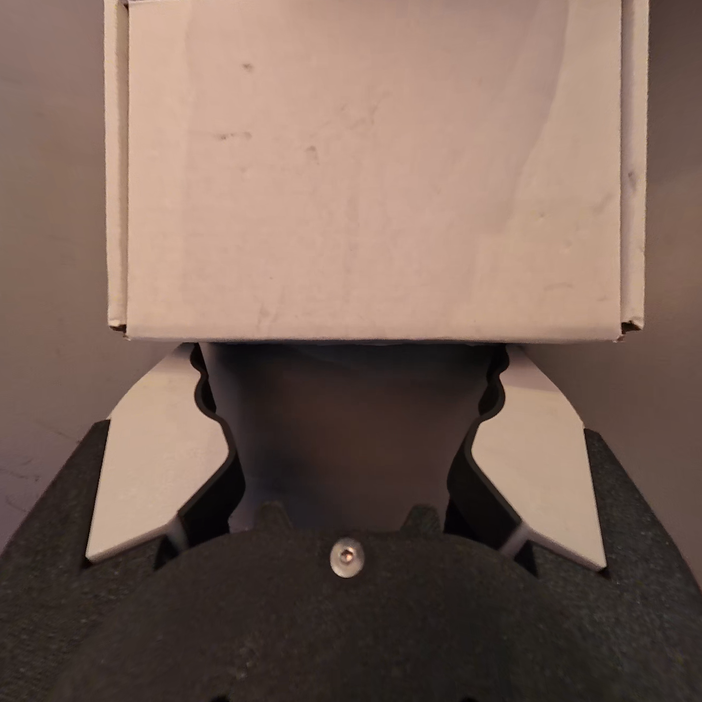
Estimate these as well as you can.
* **farther from viewpoint pixel (51, 323) vs the white mailer box at pixel (364, 167):** pixel (51, 323)
* **distance from camera to the pale table at pixel (49, 227):** 0.149 meters
* **depth separation pixel (114, 189) to pixel (41, 445):** 0.058 meters
* **pixel (373, 152) camera range:** 0.085 meters
* **camera range to pixel (136, 167):** 0.089 meters
* **pixel (218, 2) depth:** 0.086 meters
* **pixel (194, 363) depth estimate:** 0.104 meters
